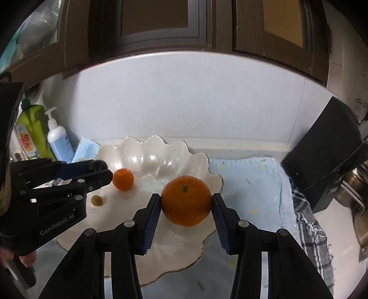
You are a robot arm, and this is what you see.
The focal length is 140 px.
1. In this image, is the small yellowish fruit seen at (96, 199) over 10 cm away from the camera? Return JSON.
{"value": true}
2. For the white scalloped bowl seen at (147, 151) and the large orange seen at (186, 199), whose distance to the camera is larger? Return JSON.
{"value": "white scalloped bowl"}
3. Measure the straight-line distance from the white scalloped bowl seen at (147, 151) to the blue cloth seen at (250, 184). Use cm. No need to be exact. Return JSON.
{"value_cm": 23}
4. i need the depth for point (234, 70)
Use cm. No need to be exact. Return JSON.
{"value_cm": 22}
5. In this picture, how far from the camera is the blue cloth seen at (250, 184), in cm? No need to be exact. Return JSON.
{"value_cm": 27}
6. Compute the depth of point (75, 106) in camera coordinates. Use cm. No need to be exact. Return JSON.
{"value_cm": 26}
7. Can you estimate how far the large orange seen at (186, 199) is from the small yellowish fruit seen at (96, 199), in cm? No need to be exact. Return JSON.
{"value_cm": 21}
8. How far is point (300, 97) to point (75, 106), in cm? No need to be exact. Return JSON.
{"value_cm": 56}
